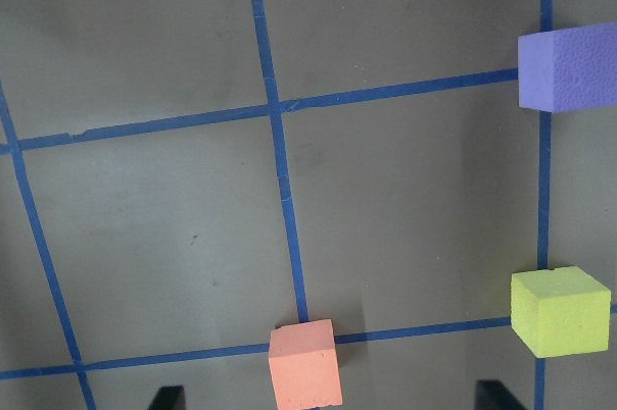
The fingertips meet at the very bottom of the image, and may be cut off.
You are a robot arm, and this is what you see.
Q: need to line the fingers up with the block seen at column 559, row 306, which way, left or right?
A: Right
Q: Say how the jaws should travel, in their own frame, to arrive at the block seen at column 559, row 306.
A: Right: 22.0 cm; down: 3.8 cm; forward: 24.8 cm
